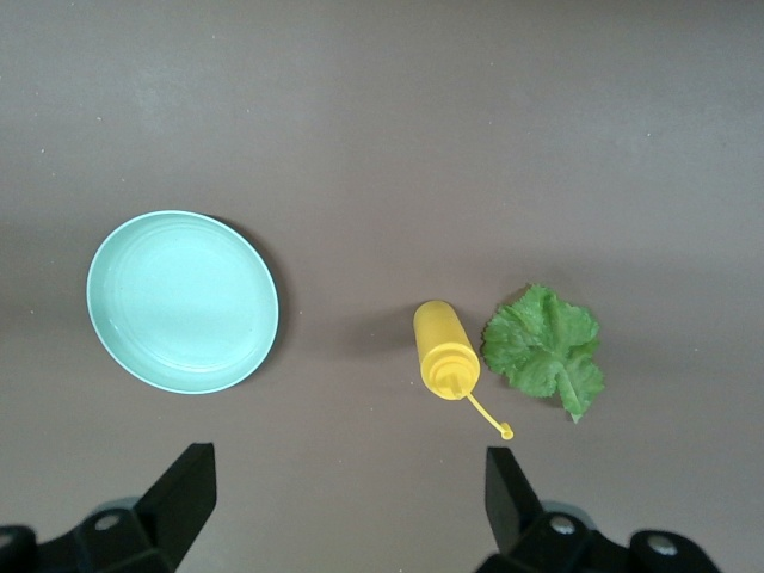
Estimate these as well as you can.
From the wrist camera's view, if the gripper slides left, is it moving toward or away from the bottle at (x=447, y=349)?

away from

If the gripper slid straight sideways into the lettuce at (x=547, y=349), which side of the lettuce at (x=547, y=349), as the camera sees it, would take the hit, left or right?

left

